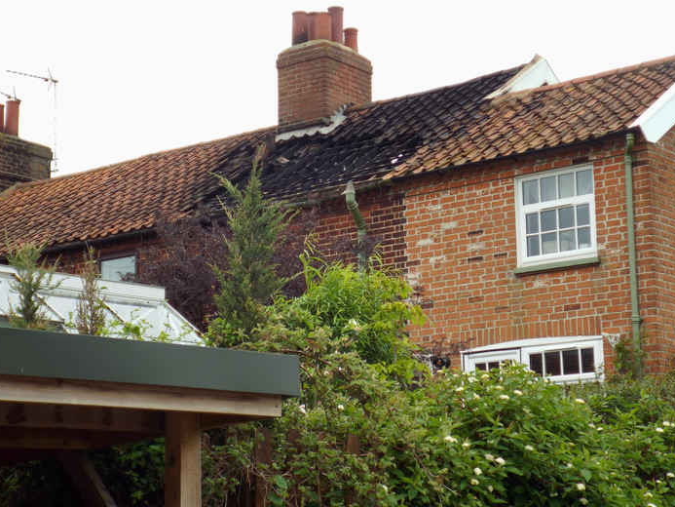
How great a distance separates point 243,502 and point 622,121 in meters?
9.52

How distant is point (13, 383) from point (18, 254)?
885 mm

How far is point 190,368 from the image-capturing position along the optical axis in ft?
18.1

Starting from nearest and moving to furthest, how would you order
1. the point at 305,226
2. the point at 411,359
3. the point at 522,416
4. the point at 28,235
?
the point at 522,416, the point at 411,359, the point at 305,226, the point at 28,235

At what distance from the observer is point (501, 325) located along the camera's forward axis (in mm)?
15319

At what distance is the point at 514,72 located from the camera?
61.8 ft

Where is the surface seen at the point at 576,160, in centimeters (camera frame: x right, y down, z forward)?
(326, -127, 1508)

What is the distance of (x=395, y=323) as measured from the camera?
405 inches

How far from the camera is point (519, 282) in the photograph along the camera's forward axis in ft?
50.1

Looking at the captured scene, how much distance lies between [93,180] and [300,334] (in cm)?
1721

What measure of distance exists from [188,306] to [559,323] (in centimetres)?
515

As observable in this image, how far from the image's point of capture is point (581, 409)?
9050 mm

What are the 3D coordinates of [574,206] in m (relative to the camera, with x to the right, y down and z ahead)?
(3.24, -0.65, 15.11)

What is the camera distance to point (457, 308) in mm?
15712

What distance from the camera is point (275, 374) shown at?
588 centimetres

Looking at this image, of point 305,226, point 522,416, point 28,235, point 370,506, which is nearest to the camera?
point 370,506

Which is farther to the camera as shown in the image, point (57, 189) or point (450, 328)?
point (57, 189)

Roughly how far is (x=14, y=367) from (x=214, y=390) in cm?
112

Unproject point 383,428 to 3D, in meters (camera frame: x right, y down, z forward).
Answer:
(0.32, 1.23, 7.78)

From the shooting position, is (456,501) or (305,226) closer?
(456,501)

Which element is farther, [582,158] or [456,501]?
[582,158]

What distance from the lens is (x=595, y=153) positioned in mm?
14916

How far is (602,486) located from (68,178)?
772 inches
